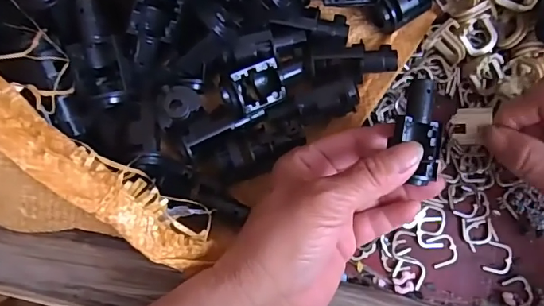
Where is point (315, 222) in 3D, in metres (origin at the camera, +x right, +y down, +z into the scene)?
(0.020, 0.031, 0.214)

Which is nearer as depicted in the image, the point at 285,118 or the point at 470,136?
the point at 470,136

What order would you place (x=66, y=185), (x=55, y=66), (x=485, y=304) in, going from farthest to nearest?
(x=485, y=304), (x=55, y=66), (x=66, y=185)

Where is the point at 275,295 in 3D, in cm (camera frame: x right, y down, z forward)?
(0.2, 6.4, 21.8)

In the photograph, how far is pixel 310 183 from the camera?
0.23m

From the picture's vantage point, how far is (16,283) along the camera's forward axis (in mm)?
279

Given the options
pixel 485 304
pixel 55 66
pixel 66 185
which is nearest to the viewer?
pixel 66 185

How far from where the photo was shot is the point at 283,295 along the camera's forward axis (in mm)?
220

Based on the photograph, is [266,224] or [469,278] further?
[469,278]

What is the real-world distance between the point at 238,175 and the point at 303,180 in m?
0.05

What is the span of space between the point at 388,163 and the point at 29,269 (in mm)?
204

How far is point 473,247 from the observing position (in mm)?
286

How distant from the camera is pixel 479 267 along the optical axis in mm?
286

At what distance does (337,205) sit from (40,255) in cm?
17.1

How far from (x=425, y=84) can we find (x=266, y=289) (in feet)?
0.41

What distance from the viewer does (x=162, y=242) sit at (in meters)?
0.23

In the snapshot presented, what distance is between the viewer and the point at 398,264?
286 millimetres

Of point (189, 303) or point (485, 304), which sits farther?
point (485, 304)

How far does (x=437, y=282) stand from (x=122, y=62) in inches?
8.62

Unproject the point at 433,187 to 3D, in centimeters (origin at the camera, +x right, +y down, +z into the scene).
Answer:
(9.1, 1.9, 26.3)

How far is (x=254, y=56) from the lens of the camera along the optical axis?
0.914ft

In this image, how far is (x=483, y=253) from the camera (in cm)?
28.7

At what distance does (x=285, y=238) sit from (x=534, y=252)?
17.5cm
